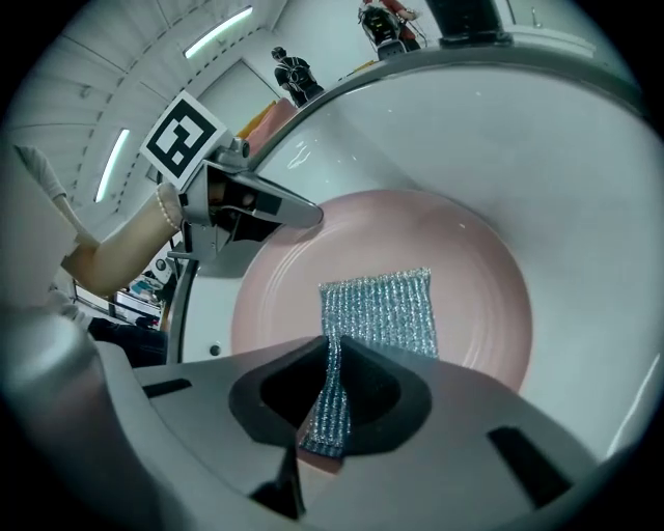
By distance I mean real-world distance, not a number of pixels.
The segment joining the spot at pixel (280, 213) and the spot at pixel (271, 202) has a length of 1.4cm.
The spot at pixel (280, 213) lies at roughly 15.3cm from the camera.
The distance from the spot at pixel (300, 130) to the spot at pixel (333, 119) is 5.7cm.
Of the spot at pixel (333, 119) and the spot at pixel (245, 184), the more distant from the viewpoint is the spot at pixel (333, 119).
Measured from the camera, the spot at pixel (271, 202) is 14.3cm away.
The camera sees the spot at pixel (304, 144) at a depth of 20.7cm.
